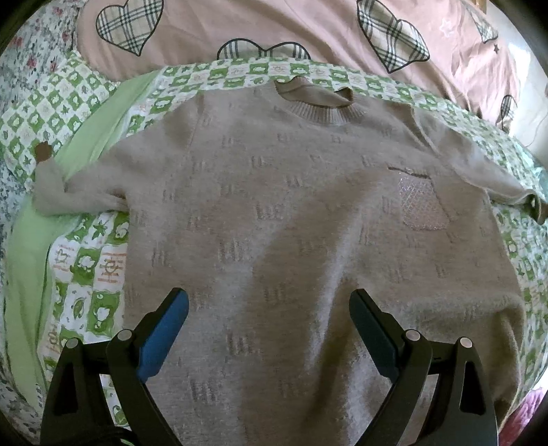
is point [215, 201] further away than 0.4 metres from cam Answer: No.
How far apart, point to point, are point [450, 233] and point [211, 269] in m? Use a full sentence. Answer: The estimated distance from point [211, 269] to point [450, 233] is 0.255 metres.
Tell me the distance from the viewpoint to point [450, 233]. (in m) Use a full sentence. Answer: Point [450, 233] lies at roughly 0.186 metres from the camera.
ok so point [236, 106] and point [293, 246], which one is further away from the camera in this shot
Use a full sentence. Answer: Of point [236, 106] and point [293, 246], the more remote from the camera is point [236, 106].
